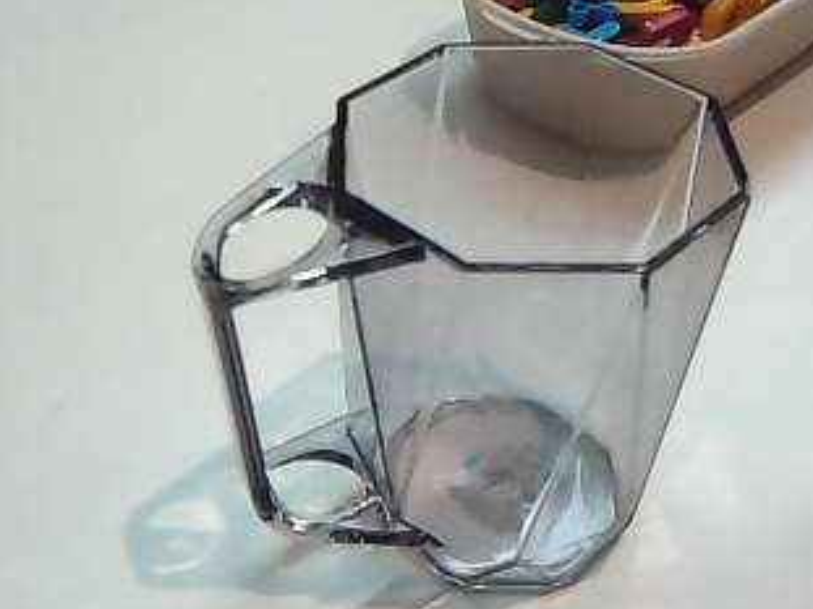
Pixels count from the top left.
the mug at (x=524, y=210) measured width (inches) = 3.8
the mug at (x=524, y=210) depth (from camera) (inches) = 10.6
